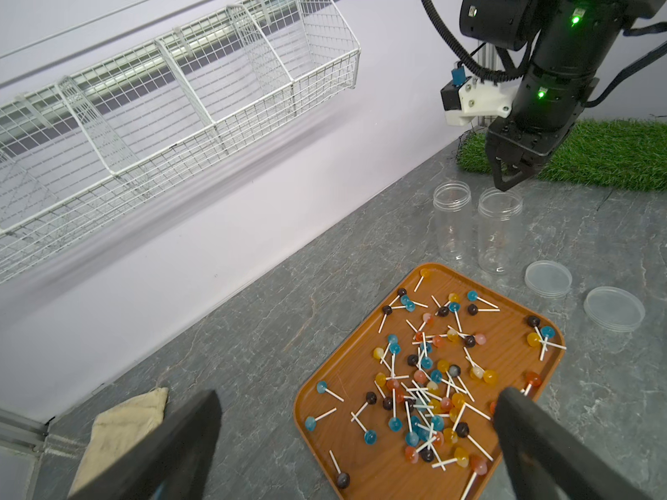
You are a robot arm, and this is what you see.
Distance between the point at (562, 468) and the point at (28, 97) please
A. 38.7 cm B. 57.2 cm C. 26.1 cm
B
Distance between the point at (97, 164) and the point at (38, 128) please
A. 6.6 cm B. 4.2 cm C. 2.7 cm D. 1.7 cm
A
Distance between the point at (308, 371) and the point at (79, 30) please
A. 51.6 cm B. 90.5 cm
A
